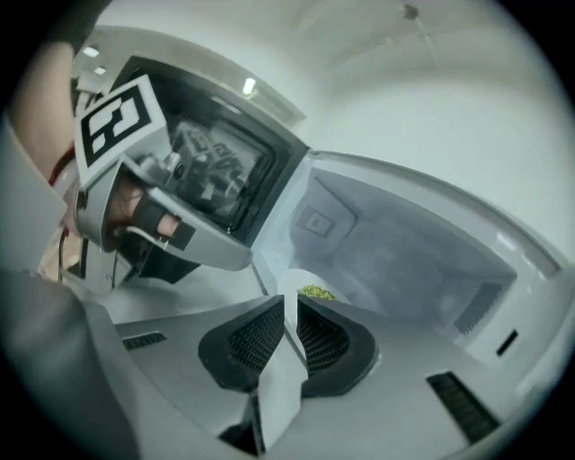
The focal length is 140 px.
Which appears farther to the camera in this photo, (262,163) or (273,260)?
(273,260)

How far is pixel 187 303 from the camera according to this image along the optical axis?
5.41 inches

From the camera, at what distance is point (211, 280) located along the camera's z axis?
192 millimetres

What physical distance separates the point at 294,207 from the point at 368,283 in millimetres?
290

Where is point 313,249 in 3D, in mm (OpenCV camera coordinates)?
(70, 56, 373)

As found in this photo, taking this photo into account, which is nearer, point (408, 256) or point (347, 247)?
point (408, 256)

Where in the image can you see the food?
[314,292]

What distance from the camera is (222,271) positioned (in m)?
0.222

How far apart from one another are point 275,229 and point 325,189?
0.125 m

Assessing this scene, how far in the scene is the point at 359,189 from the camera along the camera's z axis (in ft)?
0.505

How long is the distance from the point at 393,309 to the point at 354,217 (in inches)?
10.35

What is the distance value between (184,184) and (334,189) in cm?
25.6

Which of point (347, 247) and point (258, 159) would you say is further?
point (347, 247)

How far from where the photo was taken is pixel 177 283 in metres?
0.150

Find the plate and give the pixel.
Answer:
(289, 285)

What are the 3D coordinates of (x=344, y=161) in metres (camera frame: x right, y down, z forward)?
(0.076, -0.092, 0.165)

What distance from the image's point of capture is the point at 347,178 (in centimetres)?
16.0

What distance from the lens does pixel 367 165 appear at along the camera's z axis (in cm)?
13.8

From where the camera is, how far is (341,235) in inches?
15.53
